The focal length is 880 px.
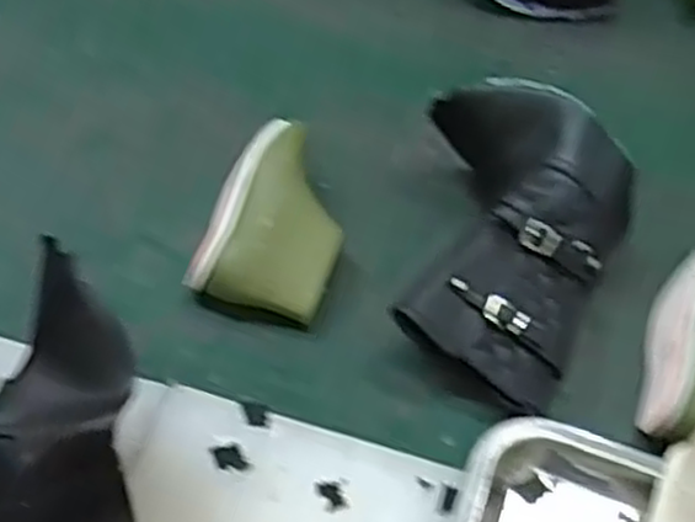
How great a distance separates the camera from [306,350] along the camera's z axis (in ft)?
2.03

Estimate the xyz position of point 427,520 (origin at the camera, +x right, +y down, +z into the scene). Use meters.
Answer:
(0.043, 0.140, 0.479)

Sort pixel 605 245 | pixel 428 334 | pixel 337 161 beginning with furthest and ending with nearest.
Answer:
pixel 337 161 > pixel 605 245 > pixel 428 334

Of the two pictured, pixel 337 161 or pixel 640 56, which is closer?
pixel 337 161

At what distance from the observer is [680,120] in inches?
39.51

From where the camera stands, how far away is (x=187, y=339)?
60.9cm

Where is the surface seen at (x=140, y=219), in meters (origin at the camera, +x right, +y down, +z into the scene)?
(-0.157, -0.031, 0.669)

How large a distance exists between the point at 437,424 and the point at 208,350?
0.536 ft

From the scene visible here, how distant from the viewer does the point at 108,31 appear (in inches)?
33.52

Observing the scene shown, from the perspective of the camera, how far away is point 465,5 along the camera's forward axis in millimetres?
924

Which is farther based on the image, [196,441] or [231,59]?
[231,59]

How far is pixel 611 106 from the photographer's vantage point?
3.324ft

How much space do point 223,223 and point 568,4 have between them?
1.533 feet

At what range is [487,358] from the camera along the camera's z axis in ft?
1.87

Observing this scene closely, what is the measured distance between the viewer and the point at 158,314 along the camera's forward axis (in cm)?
61.6

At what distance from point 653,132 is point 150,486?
2.458ft

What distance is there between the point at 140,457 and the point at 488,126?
346 millimetres

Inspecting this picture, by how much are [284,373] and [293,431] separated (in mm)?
96

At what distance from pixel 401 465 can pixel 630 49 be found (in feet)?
2.19

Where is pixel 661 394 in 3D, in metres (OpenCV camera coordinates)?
(0.202, 0.086, 0.571)

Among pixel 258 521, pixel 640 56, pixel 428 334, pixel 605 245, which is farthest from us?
pixel 640 56

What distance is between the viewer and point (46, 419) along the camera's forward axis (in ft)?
1.35

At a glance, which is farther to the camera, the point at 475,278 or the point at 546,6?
the point at 546,6
